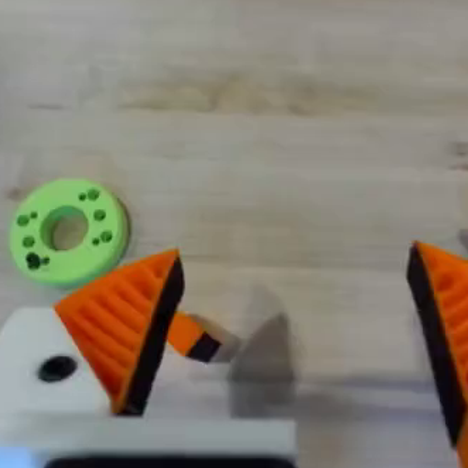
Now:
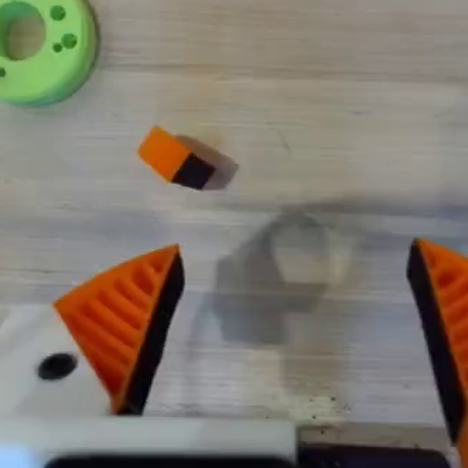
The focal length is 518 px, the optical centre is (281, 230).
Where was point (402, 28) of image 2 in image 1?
[380, 229]
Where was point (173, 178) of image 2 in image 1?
[186, 353]
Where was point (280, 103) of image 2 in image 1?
[280, 288]
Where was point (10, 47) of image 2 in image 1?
[55, 240]
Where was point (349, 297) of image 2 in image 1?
out of view
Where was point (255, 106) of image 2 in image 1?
[258, 291]
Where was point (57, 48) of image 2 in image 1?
[95, 242]
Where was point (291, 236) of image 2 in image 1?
[289, 408]
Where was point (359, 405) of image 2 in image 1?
out of view
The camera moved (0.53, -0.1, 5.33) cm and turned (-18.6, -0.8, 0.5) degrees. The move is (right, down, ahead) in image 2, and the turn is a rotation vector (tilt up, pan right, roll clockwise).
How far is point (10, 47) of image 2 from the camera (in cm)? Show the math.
In image 1: (55, 240)
Lens distortion: small
Corrected for the turn = (55, 240) rotated by (18.6, 0.8, -0.5) degrees = (52, 69)
Parallax in x = 52 - 10 = 42 px
Pixels from centre = 52 - 281 = -229 px
Depth = (focal length * move right - pixels from centre * move ahead) / parallax = (518 * 0.53 - (-229) * 5.33) / 42 = (274.54 - (-1220.57)) / 42 = 1495.11 / 42 = 35.6 cm
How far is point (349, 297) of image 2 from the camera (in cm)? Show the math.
In image 1: out of view, so can't triangulate
Depth by eye ~ 34.8 cm
